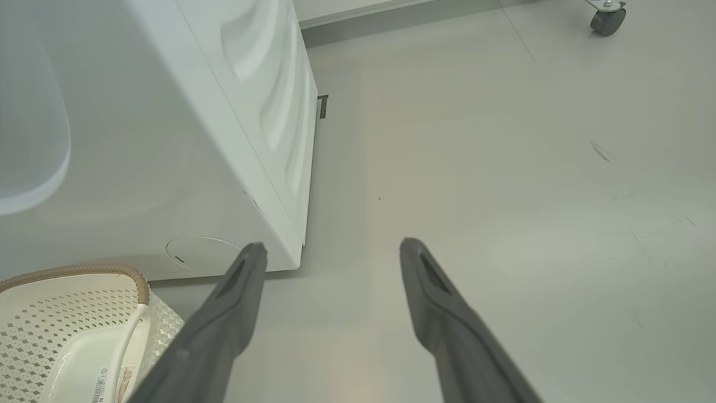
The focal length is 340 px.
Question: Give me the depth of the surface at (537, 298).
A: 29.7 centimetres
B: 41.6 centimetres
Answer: B

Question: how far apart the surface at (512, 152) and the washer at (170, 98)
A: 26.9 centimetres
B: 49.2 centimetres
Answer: B

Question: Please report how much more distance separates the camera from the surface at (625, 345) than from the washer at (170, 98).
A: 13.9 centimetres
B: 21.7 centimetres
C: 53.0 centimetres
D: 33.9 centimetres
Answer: A

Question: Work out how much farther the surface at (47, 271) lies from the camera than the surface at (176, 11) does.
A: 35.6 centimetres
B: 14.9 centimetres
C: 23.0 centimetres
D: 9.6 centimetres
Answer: B

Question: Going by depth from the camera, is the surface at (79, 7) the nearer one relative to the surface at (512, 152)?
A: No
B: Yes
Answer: B

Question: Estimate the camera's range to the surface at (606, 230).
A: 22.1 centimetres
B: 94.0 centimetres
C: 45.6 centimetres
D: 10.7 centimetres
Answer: C

